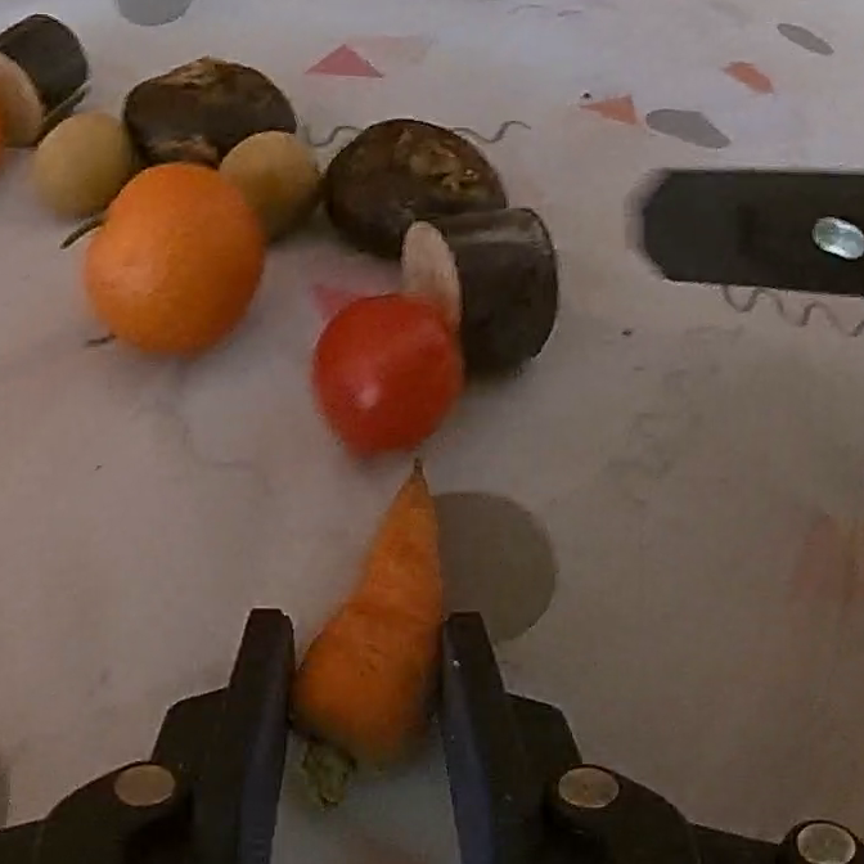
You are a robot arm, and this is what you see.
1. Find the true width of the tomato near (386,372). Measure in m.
0.028
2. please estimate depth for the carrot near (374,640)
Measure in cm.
11.0
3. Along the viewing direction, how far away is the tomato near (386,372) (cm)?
14.1
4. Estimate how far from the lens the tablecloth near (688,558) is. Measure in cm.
14.2
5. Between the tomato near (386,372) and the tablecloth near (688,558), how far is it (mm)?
69
